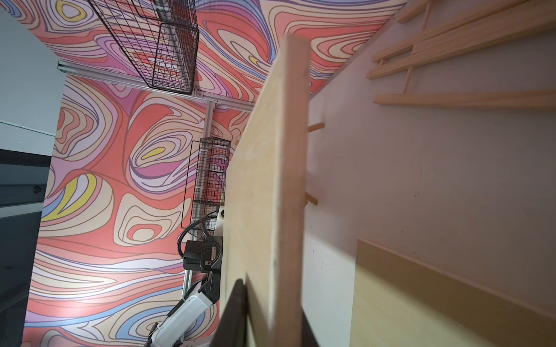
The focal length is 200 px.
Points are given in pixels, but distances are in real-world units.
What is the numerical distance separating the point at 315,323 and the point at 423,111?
52.8 centimetres

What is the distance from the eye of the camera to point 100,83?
78.6cm

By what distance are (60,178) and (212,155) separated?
579mm

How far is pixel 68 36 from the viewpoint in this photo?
59.1cm

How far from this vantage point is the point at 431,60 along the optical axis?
1.004ft

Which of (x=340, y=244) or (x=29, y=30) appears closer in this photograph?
(x=340, y=244)

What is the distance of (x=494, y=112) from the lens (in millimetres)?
233

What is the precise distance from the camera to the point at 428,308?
270mm

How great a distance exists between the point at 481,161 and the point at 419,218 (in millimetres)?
98

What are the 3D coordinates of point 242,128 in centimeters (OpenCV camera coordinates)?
(-17.4, -20.0, 94.5)

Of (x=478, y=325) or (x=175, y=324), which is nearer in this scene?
(x=478, y=325)

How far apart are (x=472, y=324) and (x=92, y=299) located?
1117 mm

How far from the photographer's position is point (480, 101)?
24.5 cm

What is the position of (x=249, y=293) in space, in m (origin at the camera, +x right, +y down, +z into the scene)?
(-0.011, 0.043, 0.077)

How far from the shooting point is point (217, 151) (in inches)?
35.03

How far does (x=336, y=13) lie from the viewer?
45.5 centimetres

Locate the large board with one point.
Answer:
(269, 197)

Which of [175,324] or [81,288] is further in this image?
[81,288]
